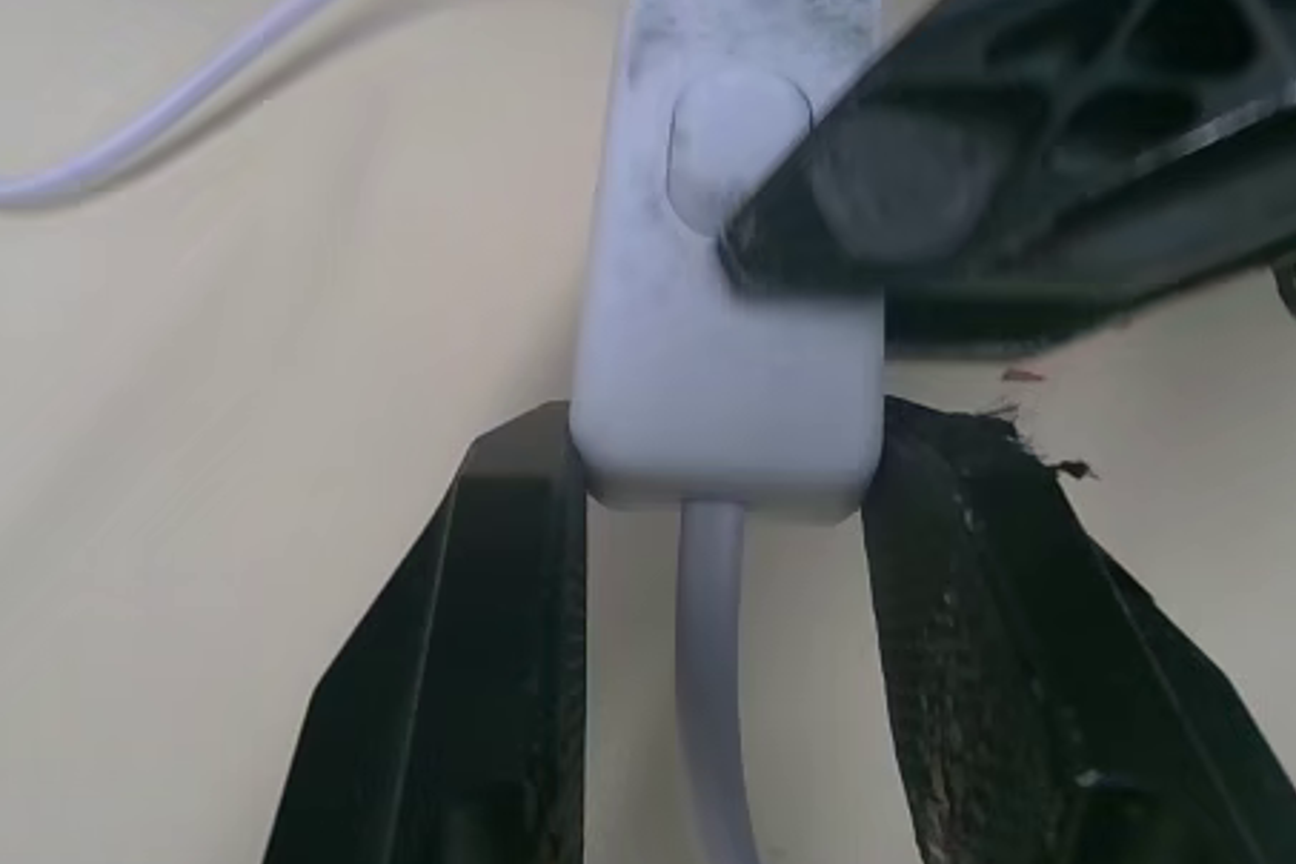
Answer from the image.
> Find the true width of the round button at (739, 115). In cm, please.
Best guess: 1.3 cm.
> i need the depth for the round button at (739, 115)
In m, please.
I'd estimate 0.089 m.
